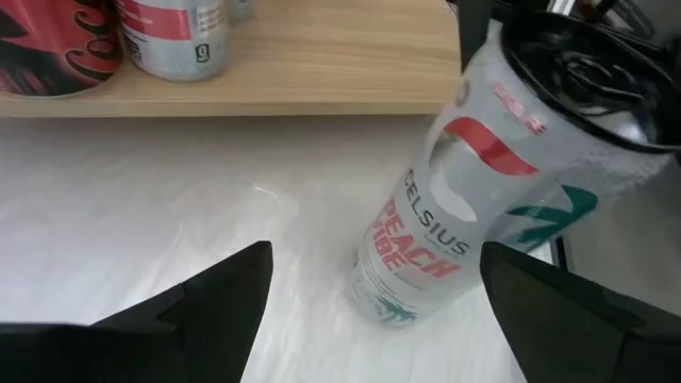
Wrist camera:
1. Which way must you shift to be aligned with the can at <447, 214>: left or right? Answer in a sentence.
I'd say right.
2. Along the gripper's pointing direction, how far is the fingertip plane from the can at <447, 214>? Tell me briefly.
Estimated 1.5 centimeters.
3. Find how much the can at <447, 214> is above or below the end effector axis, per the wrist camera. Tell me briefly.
Looks like 0.8 centimeters up.
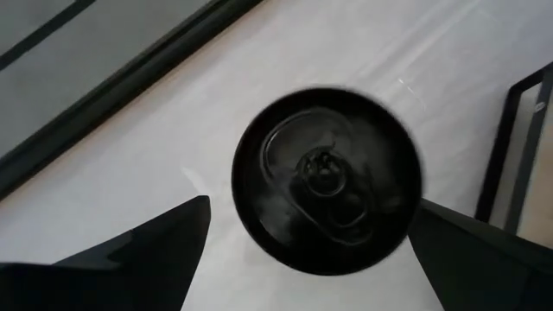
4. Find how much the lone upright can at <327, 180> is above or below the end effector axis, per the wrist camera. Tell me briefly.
Looks like 2.2 centimeters up.
